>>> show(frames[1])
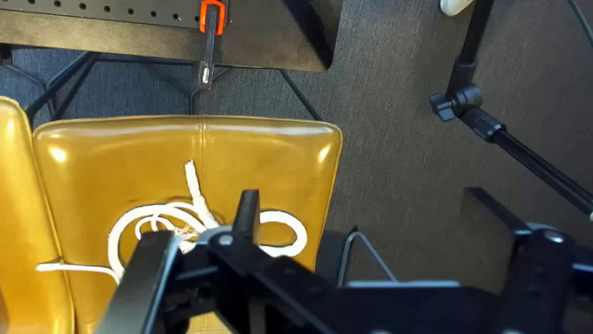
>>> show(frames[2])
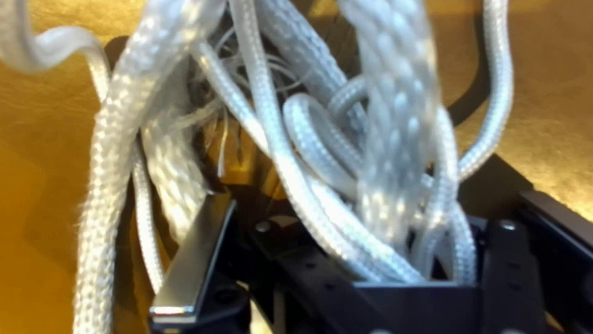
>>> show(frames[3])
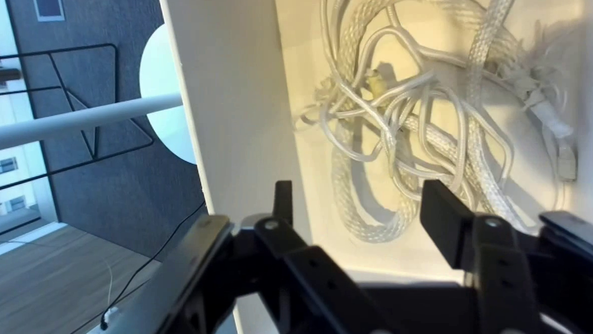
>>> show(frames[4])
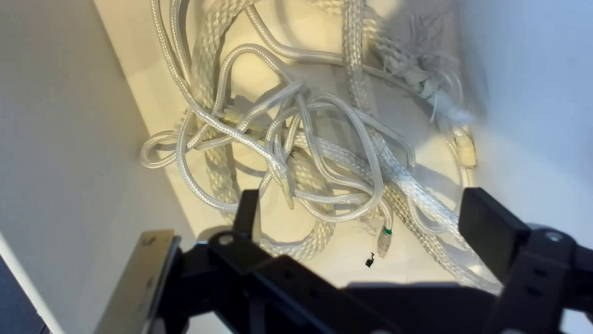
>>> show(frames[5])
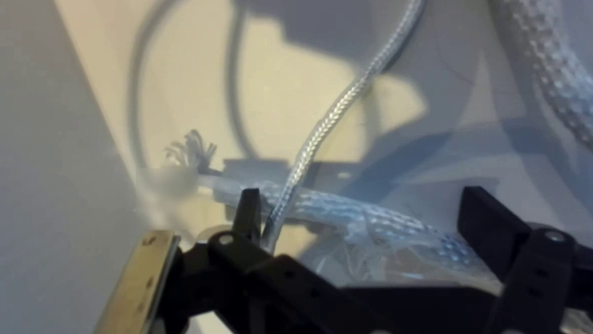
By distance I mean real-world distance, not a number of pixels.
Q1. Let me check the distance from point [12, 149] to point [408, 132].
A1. 0.162 m

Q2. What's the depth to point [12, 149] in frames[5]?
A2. 0.147 m

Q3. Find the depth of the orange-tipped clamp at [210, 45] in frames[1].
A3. 0.479 m

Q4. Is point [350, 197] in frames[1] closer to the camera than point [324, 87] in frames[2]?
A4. Nope

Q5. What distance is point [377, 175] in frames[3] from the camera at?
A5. 0.403 m

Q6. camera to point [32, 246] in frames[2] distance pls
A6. 0.151 m

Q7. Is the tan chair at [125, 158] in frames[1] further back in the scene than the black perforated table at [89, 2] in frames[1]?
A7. Yep

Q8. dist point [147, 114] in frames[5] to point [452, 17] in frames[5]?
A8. 0.142 m

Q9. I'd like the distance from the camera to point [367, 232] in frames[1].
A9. 1.756 m

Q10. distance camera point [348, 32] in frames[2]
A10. 0.133 m

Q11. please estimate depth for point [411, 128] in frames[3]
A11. 0.368 m

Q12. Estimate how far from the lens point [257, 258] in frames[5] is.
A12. 0.105 m

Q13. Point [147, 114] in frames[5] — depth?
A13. 0.182 m

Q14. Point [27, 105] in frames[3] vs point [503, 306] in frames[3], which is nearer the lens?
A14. Point [503, 306] in frames[3]

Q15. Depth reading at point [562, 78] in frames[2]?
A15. 0.130 m

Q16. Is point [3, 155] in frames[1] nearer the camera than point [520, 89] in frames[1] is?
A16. Yep

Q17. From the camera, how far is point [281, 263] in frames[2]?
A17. 0.096 m

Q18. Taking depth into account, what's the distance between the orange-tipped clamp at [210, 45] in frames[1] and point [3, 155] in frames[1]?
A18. 0.311 m

